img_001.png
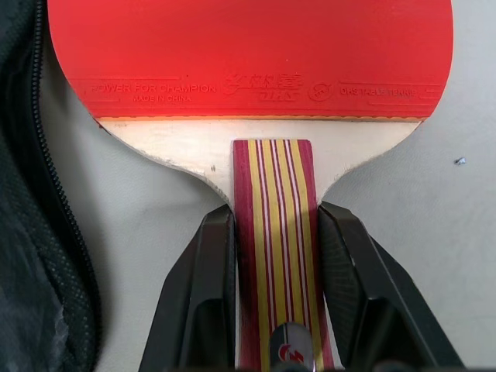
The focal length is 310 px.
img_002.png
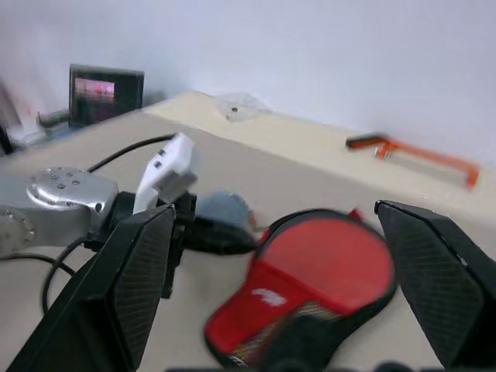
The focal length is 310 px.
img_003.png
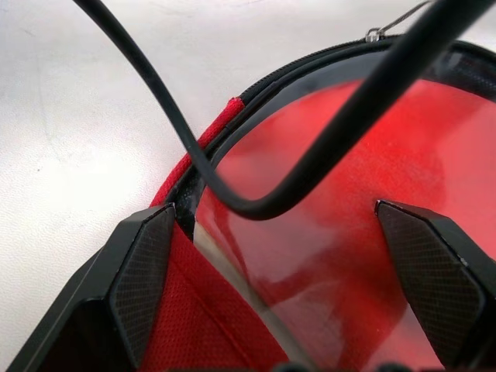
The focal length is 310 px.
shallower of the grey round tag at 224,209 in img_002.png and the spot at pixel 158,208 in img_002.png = the spot at pixel 158,208 in img_002.png
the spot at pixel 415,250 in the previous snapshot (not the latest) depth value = 8.1 centimeters
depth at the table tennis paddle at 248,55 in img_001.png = 10.0 centimeters
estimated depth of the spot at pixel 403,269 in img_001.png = 6.5 centimeters
